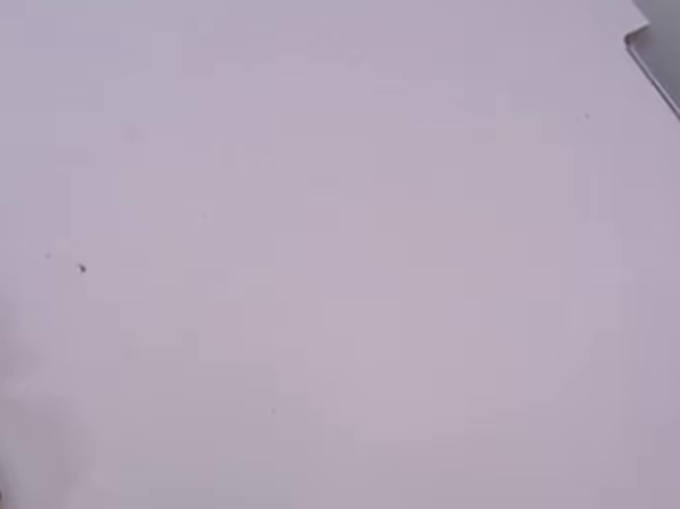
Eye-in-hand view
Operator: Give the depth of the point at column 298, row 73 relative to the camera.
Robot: The range from the camera to the point at column 298, row 73 is 32.8 cm.
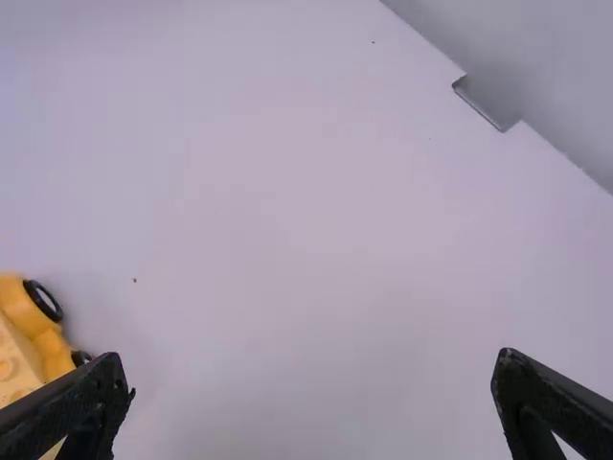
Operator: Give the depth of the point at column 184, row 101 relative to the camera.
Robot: The range from the camera to the point at column 184, row 101 is 28.7 cm.
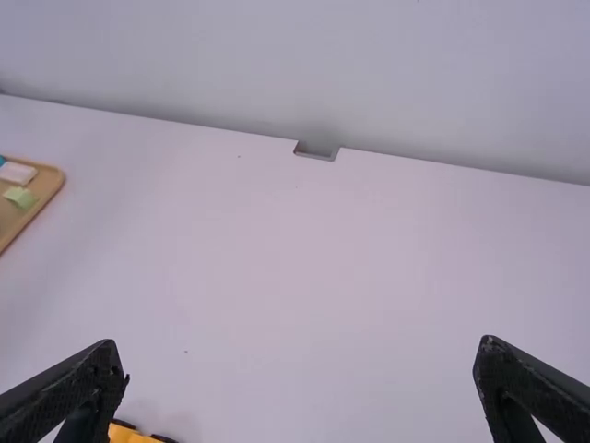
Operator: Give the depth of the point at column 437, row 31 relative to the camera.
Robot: The range from the camera to the point at column 437, row 31 is 39.1 cm.
